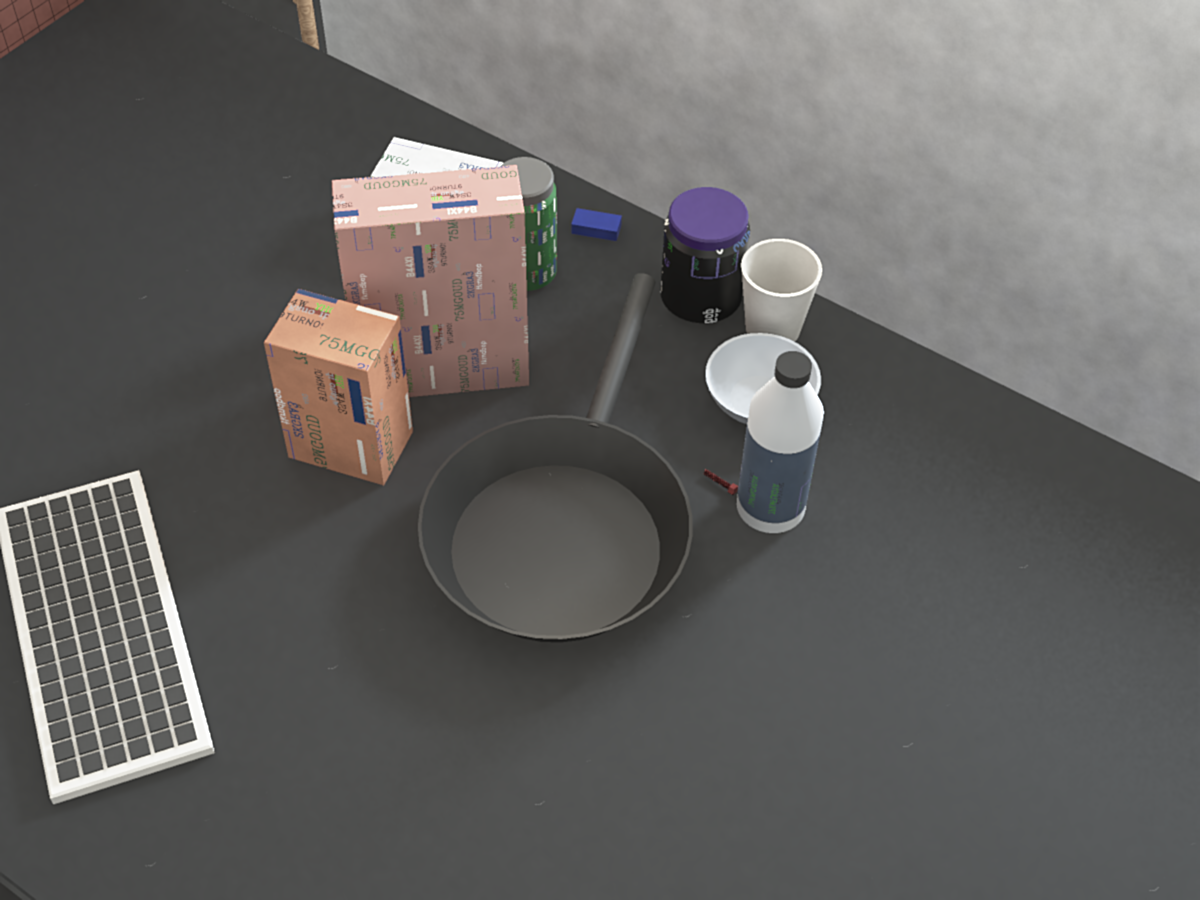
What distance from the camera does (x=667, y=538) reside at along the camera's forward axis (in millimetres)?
1475

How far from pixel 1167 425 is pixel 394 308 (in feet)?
3.194

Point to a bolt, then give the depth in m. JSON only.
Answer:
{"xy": [721, 482], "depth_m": 1.524}

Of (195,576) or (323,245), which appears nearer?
(195,576)

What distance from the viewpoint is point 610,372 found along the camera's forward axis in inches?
60.71

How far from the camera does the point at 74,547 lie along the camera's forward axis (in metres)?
1.456

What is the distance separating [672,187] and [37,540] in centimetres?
103.1

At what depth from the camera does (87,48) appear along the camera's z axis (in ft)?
6.249

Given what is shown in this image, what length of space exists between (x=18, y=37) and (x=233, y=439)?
0.661 m

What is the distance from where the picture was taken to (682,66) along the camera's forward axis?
6.659ft

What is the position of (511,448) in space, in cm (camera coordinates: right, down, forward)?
(-8.1, -0.1, 152.2)

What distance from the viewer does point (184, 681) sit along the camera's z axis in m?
1.379

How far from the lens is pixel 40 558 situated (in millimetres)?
1449

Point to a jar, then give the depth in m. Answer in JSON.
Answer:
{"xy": [704, 255], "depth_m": 1.576}

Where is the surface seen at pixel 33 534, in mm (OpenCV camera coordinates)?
(-500, 75, 1464)

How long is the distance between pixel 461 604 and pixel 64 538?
366 mm

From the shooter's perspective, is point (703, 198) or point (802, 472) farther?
point (703, 198)

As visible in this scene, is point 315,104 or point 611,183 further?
point 611,183

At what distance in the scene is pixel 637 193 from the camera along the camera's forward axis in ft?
7.346
